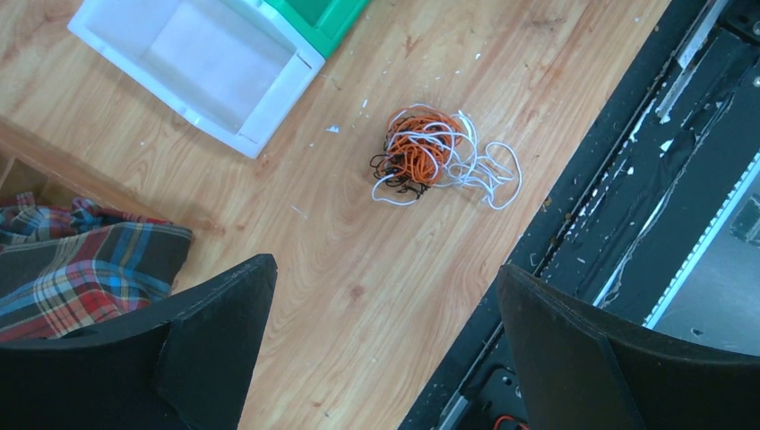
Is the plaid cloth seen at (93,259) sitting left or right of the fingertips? left
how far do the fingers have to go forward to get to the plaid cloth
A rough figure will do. 8cm
